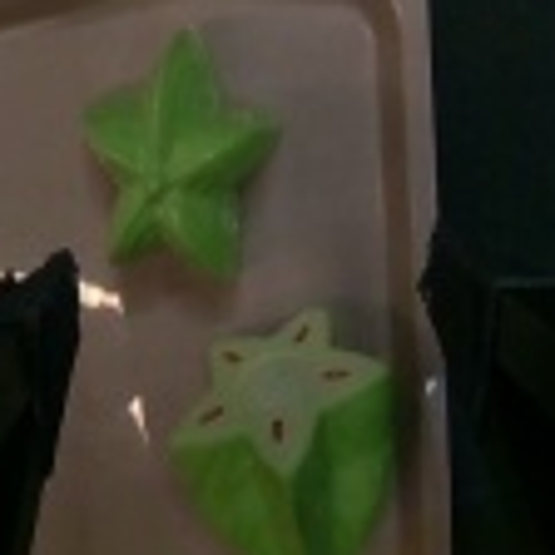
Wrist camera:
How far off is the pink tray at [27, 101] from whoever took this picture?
Close to 22.2 cm.

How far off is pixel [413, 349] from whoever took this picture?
Close to 21.1 cm.

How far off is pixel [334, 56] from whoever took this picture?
Close to 20.9 cm.

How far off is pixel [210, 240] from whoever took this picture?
Close to 20.2 cm.

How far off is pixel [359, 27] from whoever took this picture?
Close to 20.7 cm.

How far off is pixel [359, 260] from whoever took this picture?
Close to 21.4 cm.

